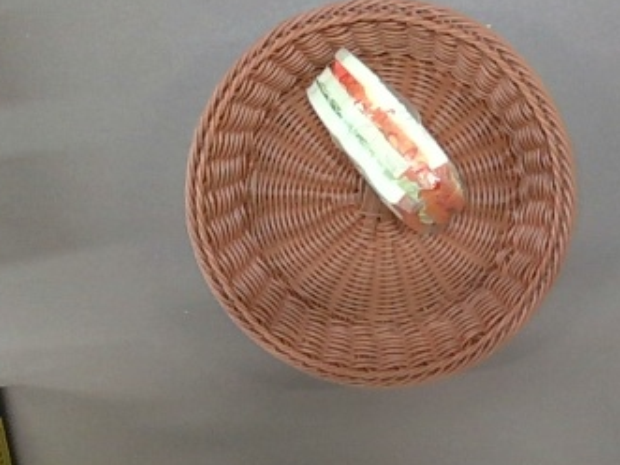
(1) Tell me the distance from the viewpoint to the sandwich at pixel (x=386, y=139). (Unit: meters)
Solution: Around 0.484 m.
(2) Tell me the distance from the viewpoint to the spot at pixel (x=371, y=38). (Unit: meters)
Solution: Around 0.550 m.
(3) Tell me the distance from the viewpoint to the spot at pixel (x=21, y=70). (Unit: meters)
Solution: Around 0.614 m.
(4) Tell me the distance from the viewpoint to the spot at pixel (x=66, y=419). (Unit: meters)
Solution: Around 0.655 m.
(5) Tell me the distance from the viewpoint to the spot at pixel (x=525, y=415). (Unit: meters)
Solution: Around 0.612 m.
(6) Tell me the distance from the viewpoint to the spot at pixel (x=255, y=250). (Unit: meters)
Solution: Around 0.602 m.
